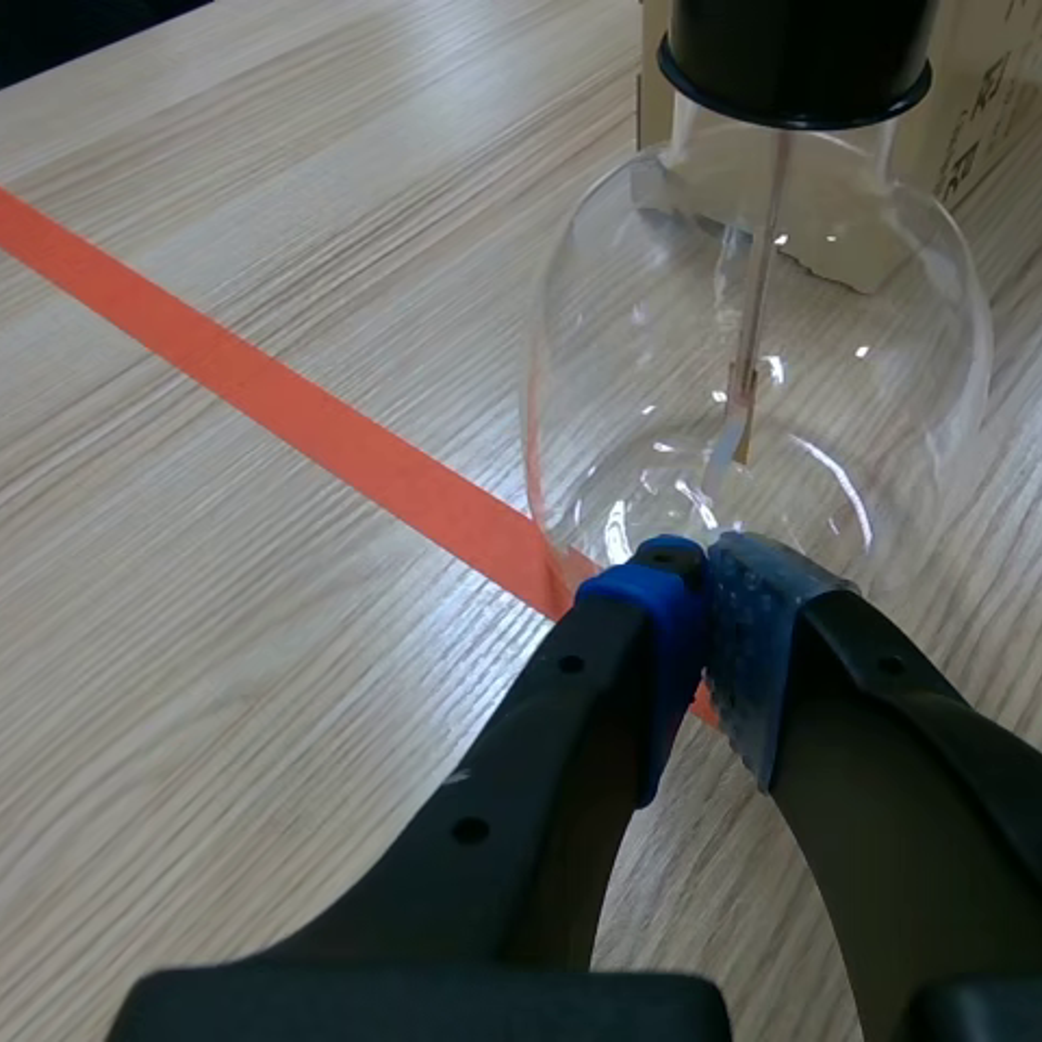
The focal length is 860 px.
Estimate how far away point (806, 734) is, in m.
0.101
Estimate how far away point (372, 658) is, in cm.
19.4
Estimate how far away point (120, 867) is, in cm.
16.7
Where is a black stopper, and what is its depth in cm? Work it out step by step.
Position in the image: (773, 64)
Opposite edges: (661, 65), (928, 65)
Size in the image = 928 - 661 = 267 px
True size ≈ 3.7 cm
Distance = focal length · true size / size in the image = 860 · 3.7 / 267 = 11.9 cm
